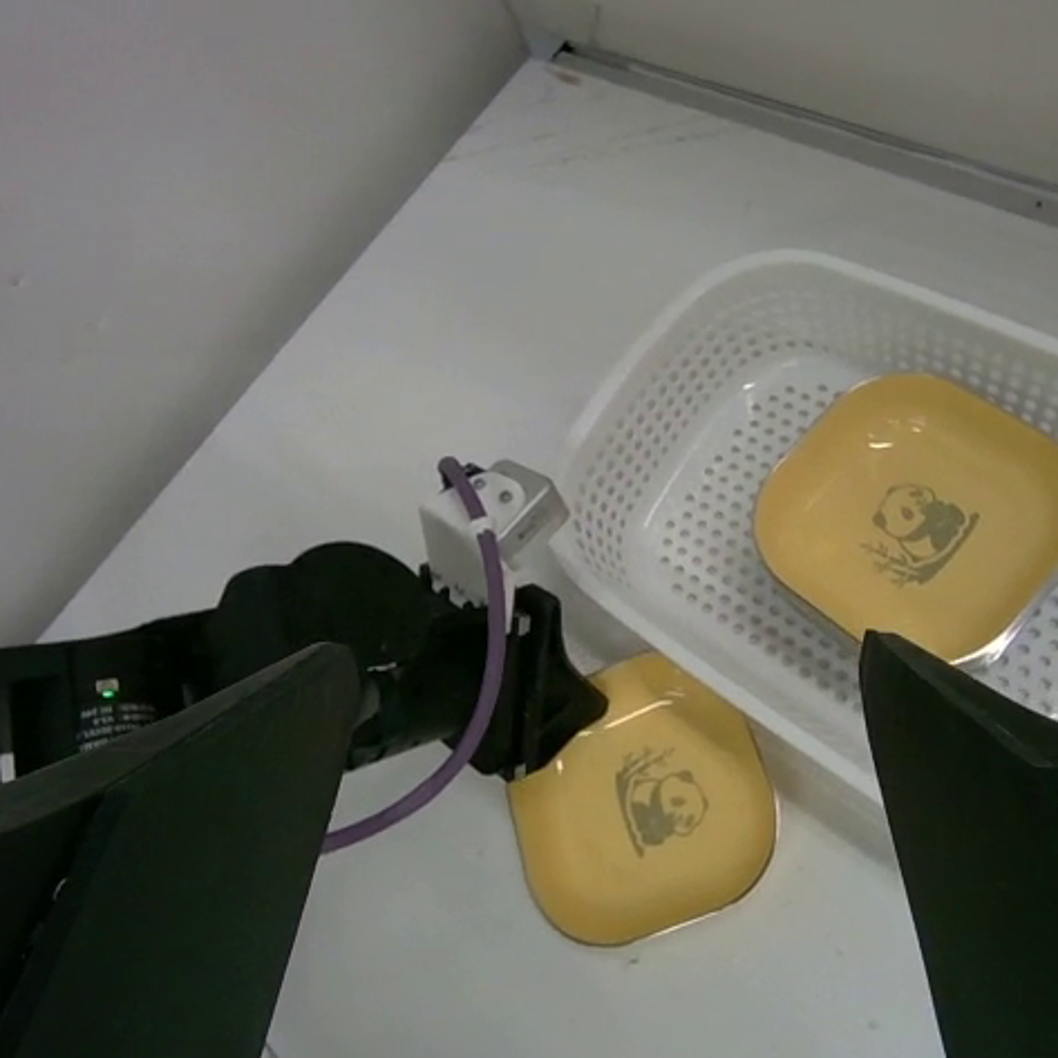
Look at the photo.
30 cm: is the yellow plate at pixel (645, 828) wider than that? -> no
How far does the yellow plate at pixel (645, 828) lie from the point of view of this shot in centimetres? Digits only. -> 49.6
